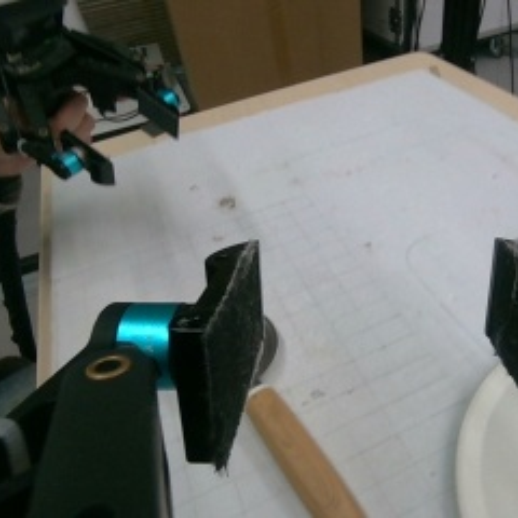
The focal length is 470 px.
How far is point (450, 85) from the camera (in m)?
0.620
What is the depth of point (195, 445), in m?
0.071
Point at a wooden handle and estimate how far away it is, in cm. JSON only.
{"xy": [314, 478], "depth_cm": 24.3}
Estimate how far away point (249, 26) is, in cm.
177.9
